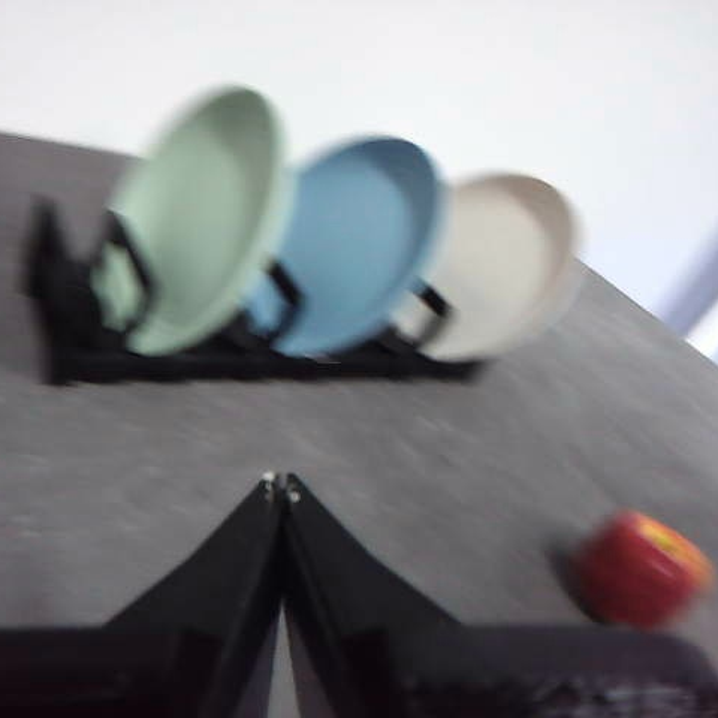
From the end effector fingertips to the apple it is 14.7 inches.
